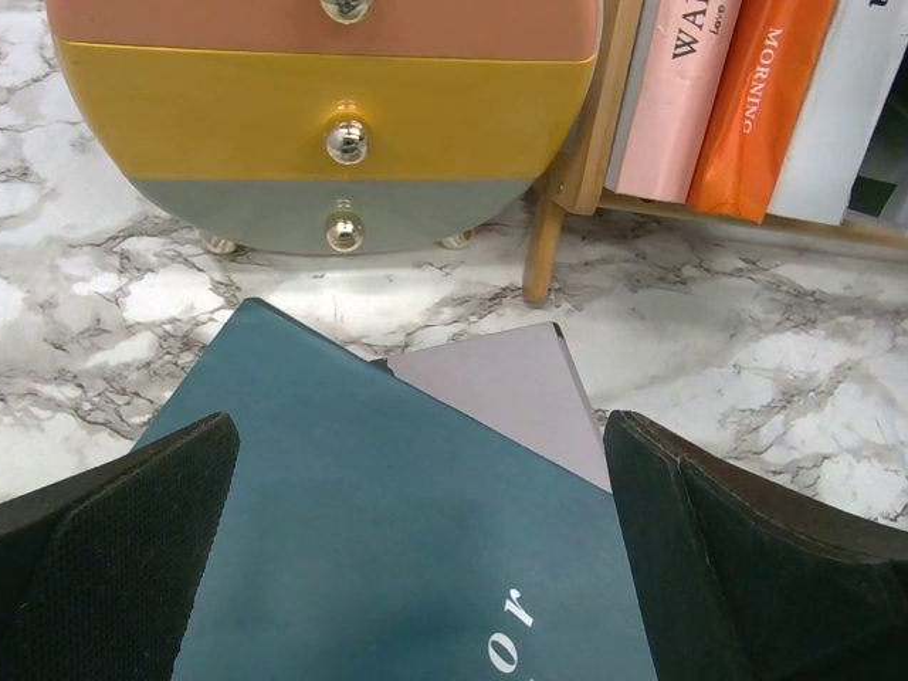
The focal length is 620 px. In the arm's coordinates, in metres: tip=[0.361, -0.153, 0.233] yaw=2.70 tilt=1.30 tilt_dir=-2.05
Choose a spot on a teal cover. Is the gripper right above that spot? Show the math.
Teal cover: pixel (382, 527)
Going straight down, the gripper lands at: (397, 480)
Gap right in the picture ≈ -0.004 m
Gap up in the picture ≈ -0.015 m
Picture right, in the arm's axes = (cos(yaw), sin(yaw)) = (cos(2.70), sin(2.70)) = (-0.904, 0.427)
Picture up, in the arm's axes = (-sin(yaw), cos(yaw)) = (-0.427, -0.904)
Move = gap right · picture right + gap up · picture up = -0.004 · (-0.904, 0.427) + (-0.015) · (-0.427, -0.904) = (0.010, 0.012) m
Target = tip + move = (0.361, -0.153) + (0.010, 0.012) = (0.371, -0.141) m
Distance to move = √(0.010² + 0.012²) = 0.016 m
Lined up (within 0.02 m)? 0.016 < 0.02, so yes
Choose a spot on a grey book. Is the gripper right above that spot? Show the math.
Grey book: pixel (510, 390)
Going straight down, the gripper lands at: (397, 480)
Gap right in the picture ≈ 0.052 m
Gap up in the picture ≈ 0.050 m
Picture right, in the arm's axes = (cos(yaw), sin(yaw)) = (cos(2.70), sin(2.70)) = (-0.904, 0.427)
Picture up, in the arm's axes = (-sin(yaw), cos(yaw)) = (-0.427, -0.904)
Move = gap right · picture right + gap up · picture up = 0.052 · (-0.904, 0.427) + 0.050 · (-0.427, -0.904) = (-0.068, -0.023) m
Target = tip + move = (0.361, -0.153) + (-0.068, -0.023) = (0.293, -0.176) m
Distance to move = √((-0.068)² + (-0.023)²) = 0.072 m
Lined up (within 0.02 m)? 0.072 ≥ 0.02, so no
